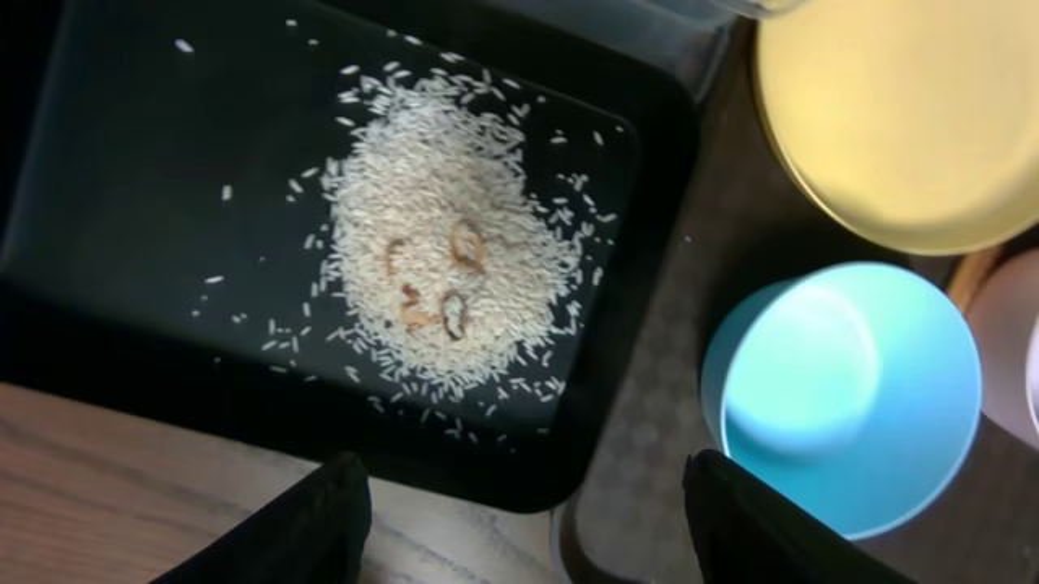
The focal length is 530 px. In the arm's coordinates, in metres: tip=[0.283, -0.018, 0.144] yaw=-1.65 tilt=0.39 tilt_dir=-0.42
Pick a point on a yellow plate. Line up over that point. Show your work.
Yellow plate: at (900, 78)
Going straight down, the gripper lands at: (476, 338)
Error right in the image ~ 0.204 m
Error up in the image ~ 0.127 m
Image right, in the arm's axes = (cos(yaw), sin(yaw)) = (cos(-1.65), sin(-1.65)) = (-0.079, -0.997)
Image up, in the arm's axes = (-sin(yaw), cos(yaw)) = (0.997, -0.079)
Move = error right * image right + error up * image up = 0.204 * (-0.079, -0.997) + 0.127 * (0.997, -0.079) = (0.111, -0.213) m
Target = tip + move = (0.283, -0.018) + (0.111, -0.213) = (0.394, -0.231) m
Length of the move = sqrt(0.111**2 + (-0.213)**2) = 0.240 m
Lined up before the move (within 0.02 m)? 0.240 >= 0.02, so no
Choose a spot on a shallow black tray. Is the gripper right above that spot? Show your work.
Shallow black tray: at (106, 252)
Going straight down, the gripper lands at: (476, 338)
Error right in the image ~ -0.158 m
Error up in the image ~ 0.038 m
Image right, in the arm's axes = (cos(yaw), sin(yaw)) = (cos(-1.65), sin(-1.65)) = (-0.079, -0.997)
Image up, in the arm's axes = (-sin(yaw), cos(yaw)) = (0.997, -0.079)
Move = error right * image right + error up * image up = -0.158 * (-0.079, -0.997) + 0.038 * (0.997, -0.079) = (0.050, 0.155) m
Target = tip + move = (0.283, -0.018) + (0.050, 0.155) = (0.333, 0.137) m
Length of the move = sqrt(0.050**2 + 0.155**2) = 0.163 m
Lined up (within 0.02 m)? 0.163 >= 0.02, so no
